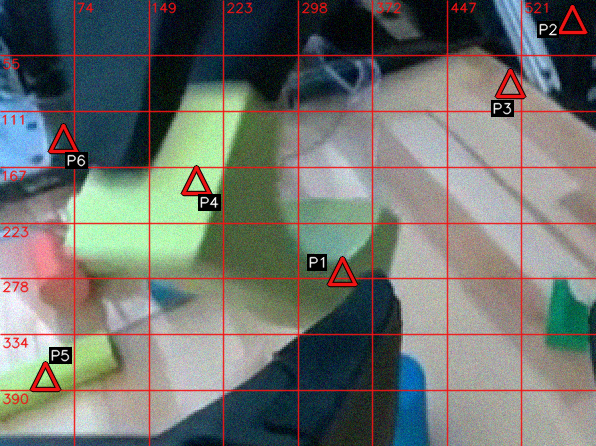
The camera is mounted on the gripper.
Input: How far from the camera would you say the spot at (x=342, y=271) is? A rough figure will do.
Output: Relative to the camera, the spot at (x=342, y=271) sits at a depth of 13 cm.
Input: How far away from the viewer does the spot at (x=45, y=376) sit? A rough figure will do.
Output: The spot at (x=45, y=376) appears at a camera distance of 41 cm.
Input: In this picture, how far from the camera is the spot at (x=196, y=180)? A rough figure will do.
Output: From the viewpoint of this photo, the spot at (x=196, y=180) is 11 cm away.
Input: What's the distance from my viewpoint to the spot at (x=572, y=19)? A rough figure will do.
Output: Looking through the camera, the spot at (x=572, y=19) is about 63 cm away.
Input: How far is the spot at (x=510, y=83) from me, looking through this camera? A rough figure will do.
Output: Along the camera's viewing axis, the spot at (x=510, y=83) is 56 cm out.
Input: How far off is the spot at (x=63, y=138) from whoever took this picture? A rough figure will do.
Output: The spot at (x=63, y=138) appears at a camera distance of 57 cm.
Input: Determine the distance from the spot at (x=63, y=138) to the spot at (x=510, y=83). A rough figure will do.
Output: The actual distance between the spot at (x=63, y=138) and the spot at (x=510, y=83) is close to 38 cm.
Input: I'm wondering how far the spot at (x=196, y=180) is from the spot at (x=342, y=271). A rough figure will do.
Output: The spot at (x=196, y=180) lies at a distance from the spot at (x=342, y=271) of about 4 cm.
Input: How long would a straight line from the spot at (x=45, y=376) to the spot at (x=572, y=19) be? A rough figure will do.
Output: The distance from the spot at (x=45, y=376) to the spot at (x=572, y=19) is 56 cm.
